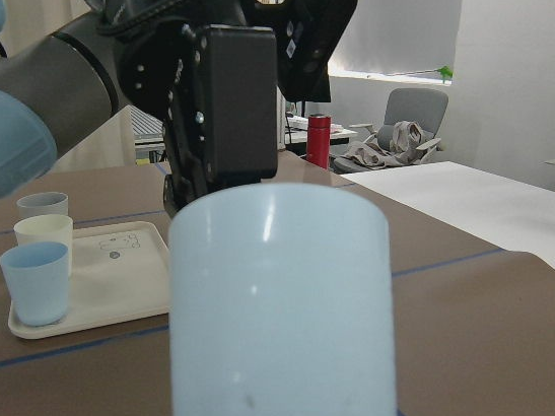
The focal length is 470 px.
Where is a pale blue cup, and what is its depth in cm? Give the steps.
Position in the image: (37, 266)
Endpoints: (33, 243), (38, 325)
Span in the image = sqrt((38 - 33)^2 + (325 - 243)^2) = 82 px
Real span: about 10.1 cm
Distance from the camera = focal length * real span / span in the image = 470 * 10.1 / 82 = 57.9 cm
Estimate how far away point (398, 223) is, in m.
0.88
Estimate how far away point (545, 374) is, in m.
0.48
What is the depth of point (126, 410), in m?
0.44
